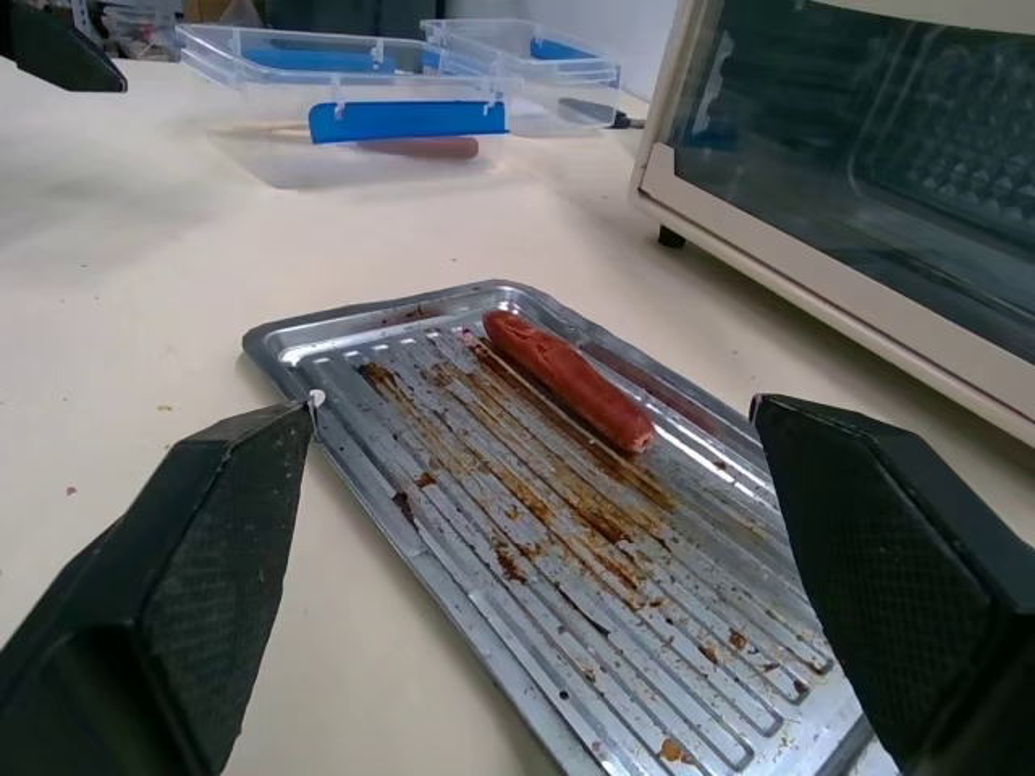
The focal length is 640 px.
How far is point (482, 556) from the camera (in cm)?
18.7
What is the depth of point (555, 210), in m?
0.47
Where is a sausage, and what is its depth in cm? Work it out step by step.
Location: (565, 379)
Endpoints: (553, 395), (584, 357)
Apparent span = sqrt((584 - 553)**2 + (395 - 357)**2) = 49 px
Real span ~ 2.1 cm
Distance = focal length * real span / apparent span = 640 * 2.1 / 49 = 27.4 cm
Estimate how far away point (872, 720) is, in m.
0.07
